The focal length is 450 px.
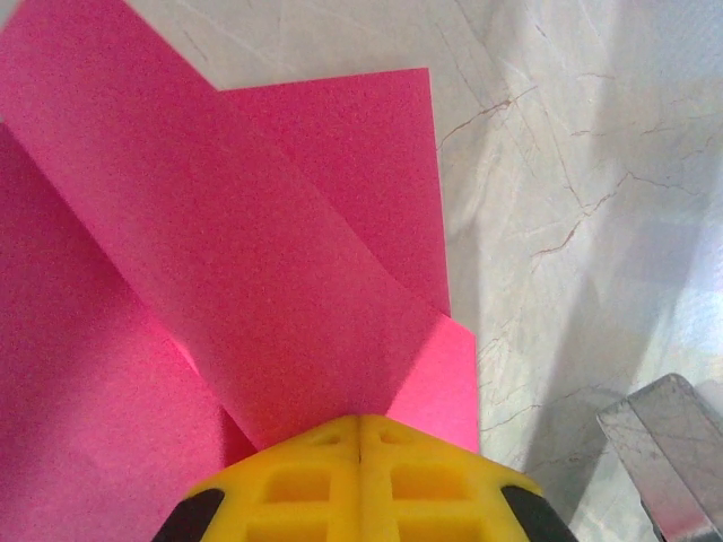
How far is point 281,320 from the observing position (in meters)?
0.076

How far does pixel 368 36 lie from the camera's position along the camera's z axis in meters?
0.081

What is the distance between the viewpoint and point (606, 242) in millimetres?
160

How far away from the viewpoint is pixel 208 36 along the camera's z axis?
64 mm

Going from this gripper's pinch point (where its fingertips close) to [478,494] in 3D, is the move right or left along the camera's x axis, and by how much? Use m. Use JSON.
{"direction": "right", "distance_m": 0.016}

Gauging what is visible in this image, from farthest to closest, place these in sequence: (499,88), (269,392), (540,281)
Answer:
1. (540,281)
2. (499,88)
3. (269,392)

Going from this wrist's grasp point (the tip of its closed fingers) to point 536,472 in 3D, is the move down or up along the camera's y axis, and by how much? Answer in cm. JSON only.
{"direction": "down", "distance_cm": 3.5}

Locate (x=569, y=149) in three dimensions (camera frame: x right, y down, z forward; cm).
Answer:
(6.5, -3.7, 13.4)

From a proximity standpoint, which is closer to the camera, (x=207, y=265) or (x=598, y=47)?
(x=207, y=265)

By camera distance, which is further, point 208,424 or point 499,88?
point 499,88

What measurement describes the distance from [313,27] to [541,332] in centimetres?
11.1

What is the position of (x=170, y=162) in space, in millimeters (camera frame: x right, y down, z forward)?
(-26, -15, 61)

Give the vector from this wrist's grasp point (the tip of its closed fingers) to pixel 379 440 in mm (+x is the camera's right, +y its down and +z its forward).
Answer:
(3, -5, -15)

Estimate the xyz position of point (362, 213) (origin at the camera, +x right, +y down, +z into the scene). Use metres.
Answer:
(0.001, -0.011, 0.085)

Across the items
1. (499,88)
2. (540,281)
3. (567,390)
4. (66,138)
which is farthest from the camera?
(567,390)

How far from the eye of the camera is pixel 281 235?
0.074 meters

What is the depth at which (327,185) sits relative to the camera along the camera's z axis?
79mm

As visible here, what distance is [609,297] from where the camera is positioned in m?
0.170

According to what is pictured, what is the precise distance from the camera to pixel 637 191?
172mm

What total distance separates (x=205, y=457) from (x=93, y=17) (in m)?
0.065

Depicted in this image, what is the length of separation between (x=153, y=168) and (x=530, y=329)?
11.5 cm

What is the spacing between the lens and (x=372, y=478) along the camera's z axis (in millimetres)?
66

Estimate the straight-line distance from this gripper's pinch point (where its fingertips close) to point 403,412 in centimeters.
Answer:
1.3

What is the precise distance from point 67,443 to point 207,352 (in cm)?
2.1

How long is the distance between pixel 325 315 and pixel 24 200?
0.048 metres

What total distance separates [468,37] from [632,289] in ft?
0.453
